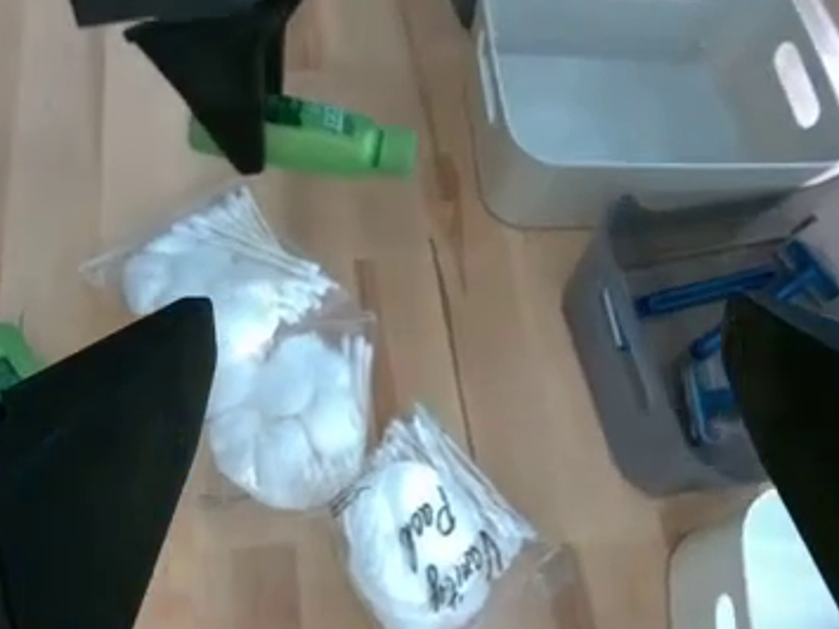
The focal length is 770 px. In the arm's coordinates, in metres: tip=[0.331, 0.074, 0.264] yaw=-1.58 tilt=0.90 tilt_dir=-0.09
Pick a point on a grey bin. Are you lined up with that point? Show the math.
Grey bin: pixel (632, 102)
Going straight down, the gripper lands at: (378, 549)
Offset right in the picture: about 0.160 m
Offset up in the picture: about 0.273 m
Picture right, in the arm's axes = (cos(yaw), sin(yaw)) = (cos(-1.58), sin(-1.58)) = (-0.009, -1.000)
Picture up, in the arm's axes = (-sin(yaw), cos(yaw)) = (1.000, -0.009)
Move = offset right * picture right + offset up * picture up = 0.160 * (-0.009, -1.000) + 0.273 * (1.000, -0.009) = (0.272, -0.162) m
Goal = tip + move = (0.331, 0.074) + (0.272, -0.162) = (0.603, -0.088) m
Distance to move = sqrt(0.272^2 + (-0.162)^2) = 0.317 m
Lined up (within 0.02 m)? 0.317 >= 0.02, so no
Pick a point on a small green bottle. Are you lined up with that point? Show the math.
Small green bottle: pixel (327, 140)
Going straight down, the gripper lands at: (378, 549)
Offset right in the picture: about -0.030 m
Offset up in the picture: about 0.155 m
Picture right, in the arm's axes = (cos(yaw), sin(yaw)) = (cos(-1.58), sin(-1.58)) = (-0.009, -1.000)
Picture up, in the arm's axes = (-sin(yaw), cos(yaw)) = (1.000, -0.009)
Move = offset right * picture right + offset up * picture up = -0.030 * (-0.009, -1.000) + 0.155 * (1.000, -0.009) = (0.155, 0.029) m
Goal = tip + move = (0.331, 0.074) + (0.155, 0.029) = (0.486, 0.103) m
Distance to move = sqrt(0.155^2 + 0.029^2) = 0.158 m
Lined up (within 0.02 m)? 0.158 >= 0.02, so no
